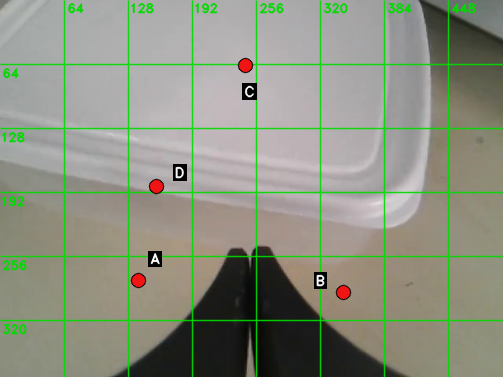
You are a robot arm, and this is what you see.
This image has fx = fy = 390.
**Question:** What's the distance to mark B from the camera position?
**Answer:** 6.3 in

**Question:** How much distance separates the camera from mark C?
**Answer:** 6.1 in

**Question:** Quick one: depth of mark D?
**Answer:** 5.0 in

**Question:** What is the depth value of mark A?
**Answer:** 6.5 in

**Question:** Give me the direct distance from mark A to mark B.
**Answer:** 3.4 in

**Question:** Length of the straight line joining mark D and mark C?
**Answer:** 2.5 in

